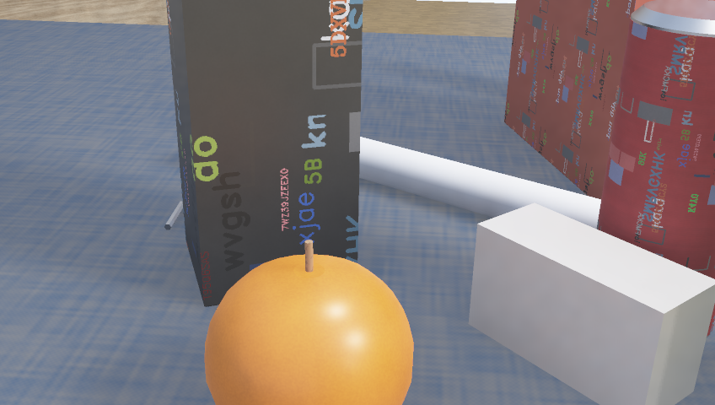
Q: Hey, which is nearer the camera, the surface at (166, 40) or the block at pixel (590, 307)?
A: block at pixel (590, 307)
Q: depth check: the can at pixel (665, 137) vs the surface at (419, 240), which is farther
A: surface at (419, 240)
Q: depth from camera for the surface at (201, 249)
Give it in cm.
A: 33.0
Q: Report the depth value at the surface at (187, 218). Give it in cm.
A: 37.2
Q: If I'm looking through this camera, how far away is the surface at (631, 241), in cm?
A: 30.4
Q: whats closer to the camera the surface at (513, 89) or the surface at (492, 254)
A: surface at (492, 254)
